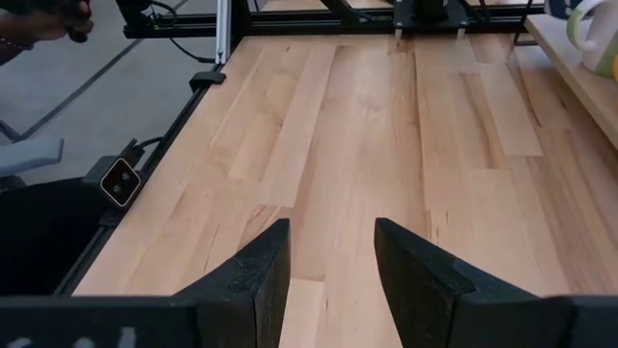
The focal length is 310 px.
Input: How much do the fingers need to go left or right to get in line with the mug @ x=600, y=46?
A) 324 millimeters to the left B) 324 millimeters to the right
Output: B
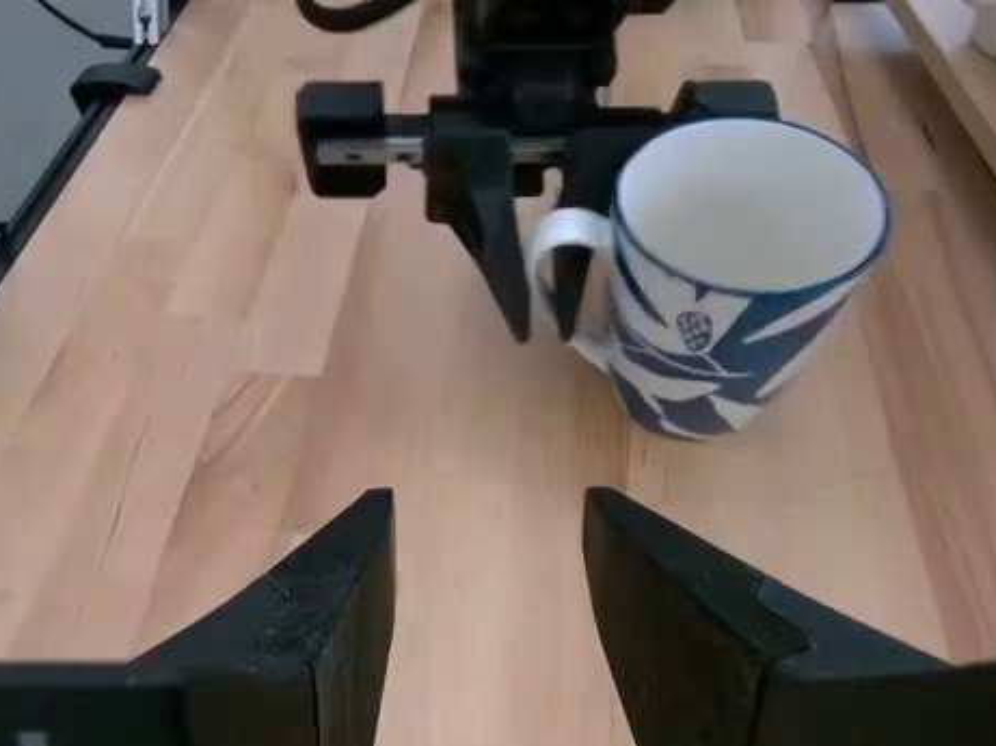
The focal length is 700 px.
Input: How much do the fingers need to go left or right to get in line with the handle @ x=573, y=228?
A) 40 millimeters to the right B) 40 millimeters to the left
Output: A
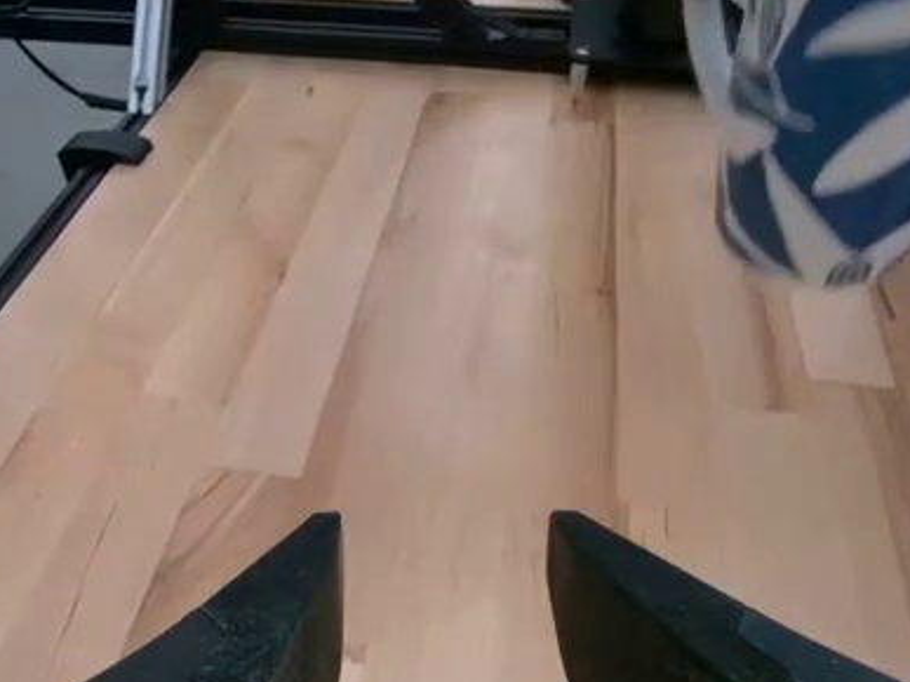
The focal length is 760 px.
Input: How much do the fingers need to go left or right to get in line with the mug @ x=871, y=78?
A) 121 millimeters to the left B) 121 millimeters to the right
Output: B
